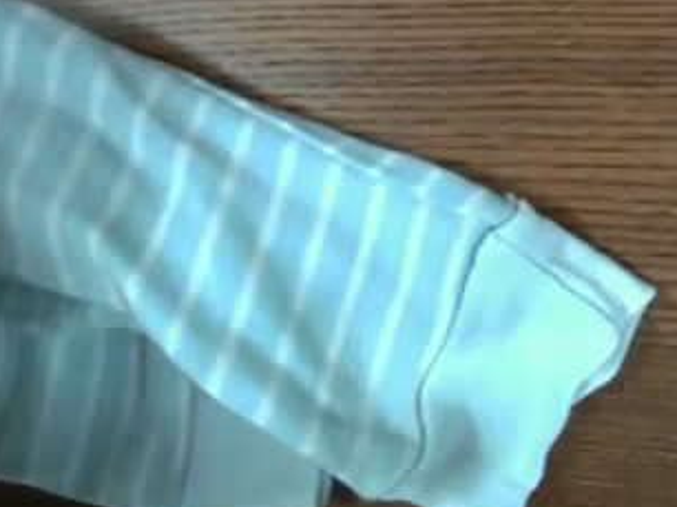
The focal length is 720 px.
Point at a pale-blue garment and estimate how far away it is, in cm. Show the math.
Pixel: (116, 293)
Edges: (111, 505), (204, 83)
Apparent size = √((204 - 111)² + (505 - 83)²) = 432 px
Physical size ≈ 10.5 cm
Distance from the camera = focal length · physical size / apparent size = 720 · 10.5 / 432 = 17.5 cm
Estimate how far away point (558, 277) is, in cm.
15.1
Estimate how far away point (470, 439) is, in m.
0.160
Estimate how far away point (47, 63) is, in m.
0.158
